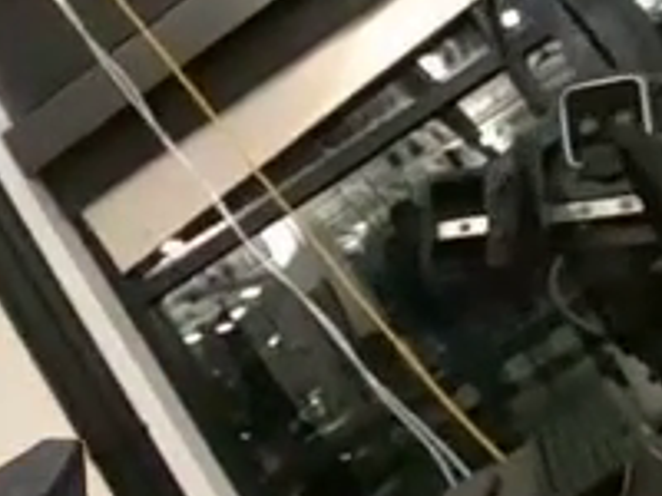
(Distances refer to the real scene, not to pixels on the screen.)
[INFO] straight-line distance the spot at pixel (104, 226) to the spot at pixel (114, 100): 0.44 m
[INFO] sensor-to-spot at pixel (114, 100) distance: 3.69 m
[INFO] the spot at pixel (534, 262) depth: 0.55 m
[INFO] estimated 3D distance, the spot at pixel (306, 309) to the spot at pixel (223, 137): 0.66 m
[INFO] depth at the spot at pixel (468, 11): 3.62 m
[INFO] the spot at pixel (468, 358) distance from lens: 3.65 m
[INFO] depth to the spot at pixel (306, 309): 3.72 m
